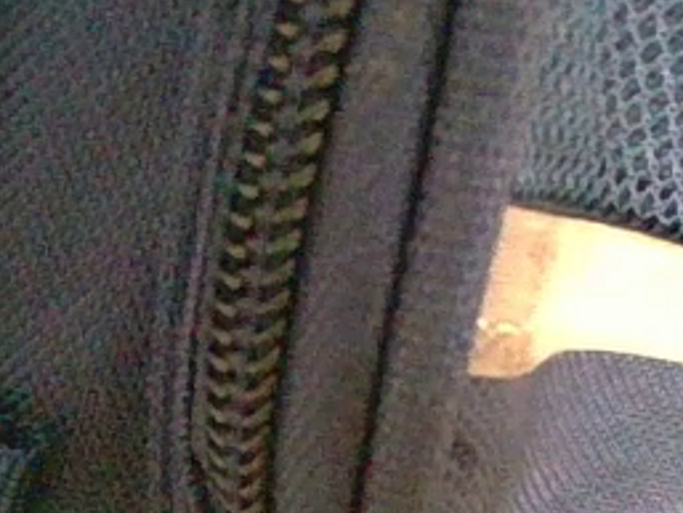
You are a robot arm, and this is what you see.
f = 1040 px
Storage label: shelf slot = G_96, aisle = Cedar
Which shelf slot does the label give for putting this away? The label gives shelf slot G_96.
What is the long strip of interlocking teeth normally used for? It is normally used to fasten two edges of fabric together so they can be opened and closed.
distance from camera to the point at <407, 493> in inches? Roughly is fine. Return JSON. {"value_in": 3}
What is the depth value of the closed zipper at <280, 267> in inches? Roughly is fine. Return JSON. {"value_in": 3}
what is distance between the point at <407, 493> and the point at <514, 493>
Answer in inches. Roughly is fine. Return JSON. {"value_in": 1}
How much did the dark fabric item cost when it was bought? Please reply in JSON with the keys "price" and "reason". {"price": null, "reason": "The photo does not show what it cost, so I can't tell."}
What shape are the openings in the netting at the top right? Small and roughly diamond-shaped
